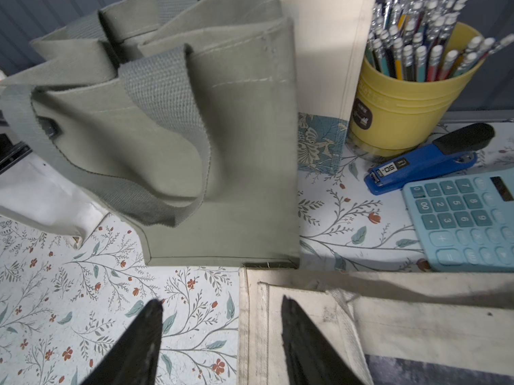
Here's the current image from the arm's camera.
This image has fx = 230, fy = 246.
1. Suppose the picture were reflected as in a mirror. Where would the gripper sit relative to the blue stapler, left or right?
right
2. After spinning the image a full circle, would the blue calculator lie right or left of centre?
right
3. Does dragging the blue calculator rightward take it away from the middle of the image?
yes
